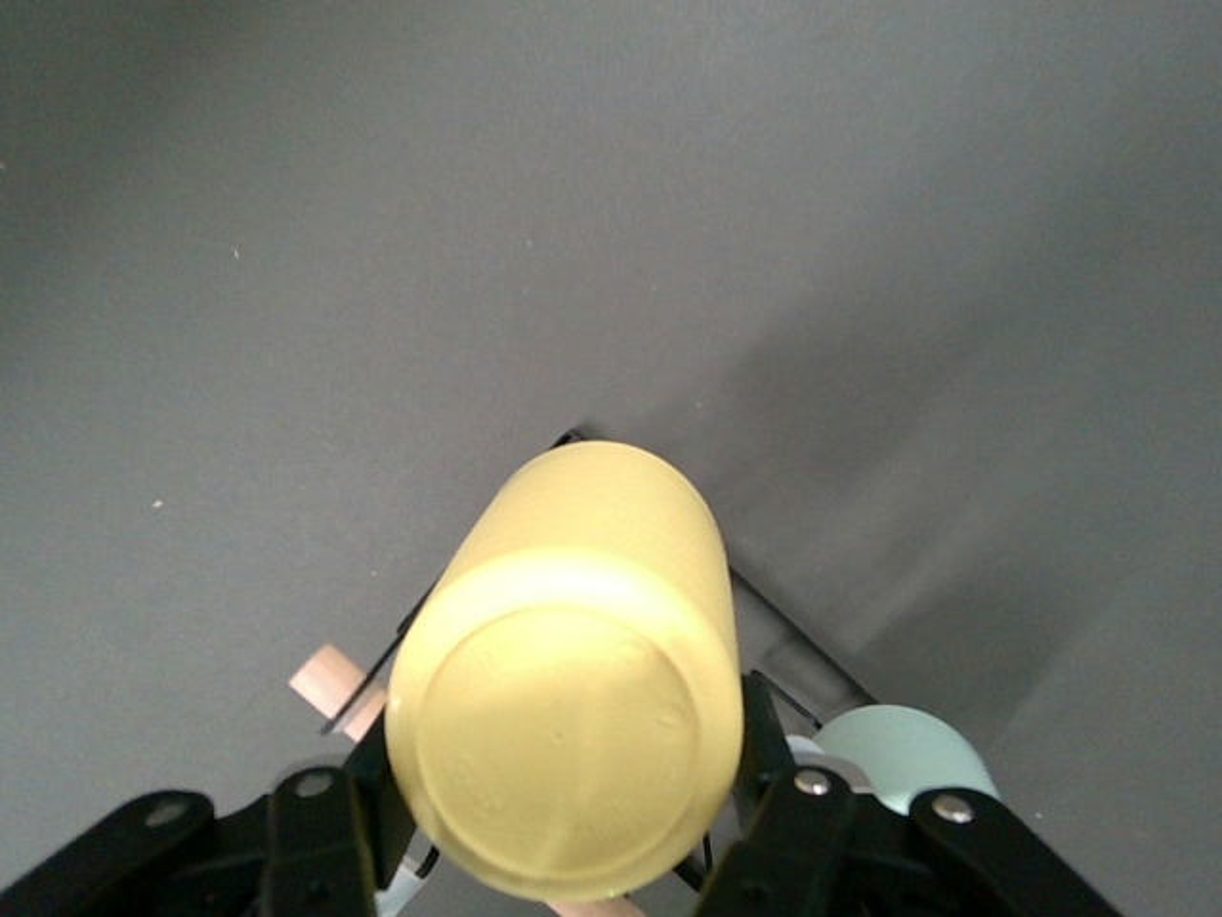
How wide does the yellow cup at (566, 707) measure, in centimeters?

Something like 5.8cm.

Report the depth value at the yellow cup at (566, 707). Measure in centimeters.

I'd estimate 11.7cm.

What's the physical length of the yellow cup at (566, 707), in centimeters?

My estimate is 8.8cm.

